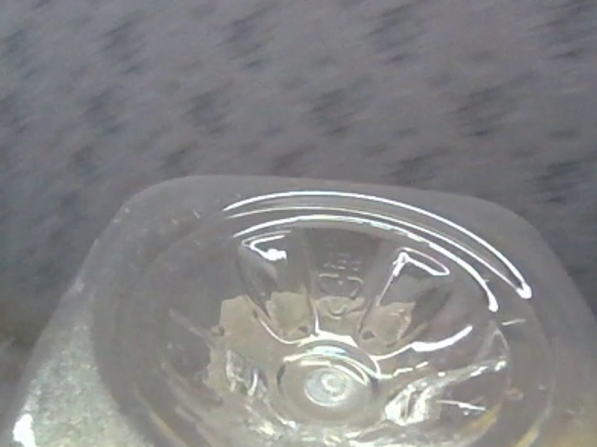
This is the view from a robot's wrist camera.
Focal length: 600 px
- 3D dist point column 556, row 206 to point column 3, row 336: 71.3 cm
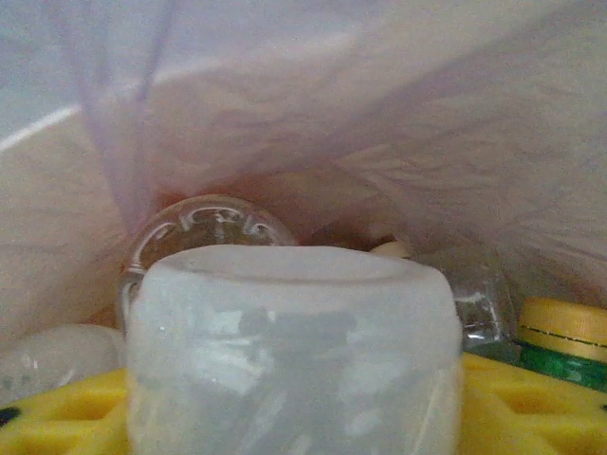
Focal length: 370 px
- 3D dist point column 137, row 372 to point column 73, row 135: 6.2 cm
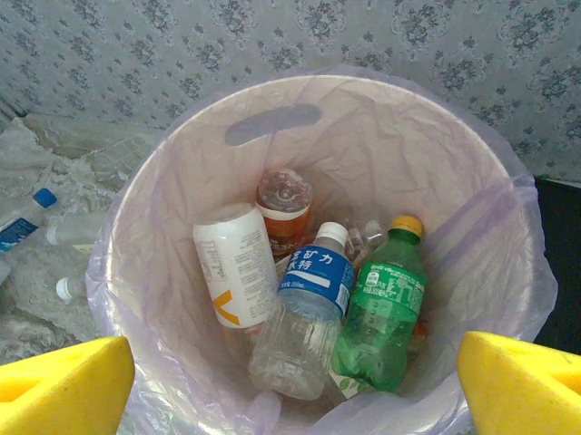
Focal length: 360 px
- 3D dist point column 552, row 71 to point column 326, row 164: 29.7 cm
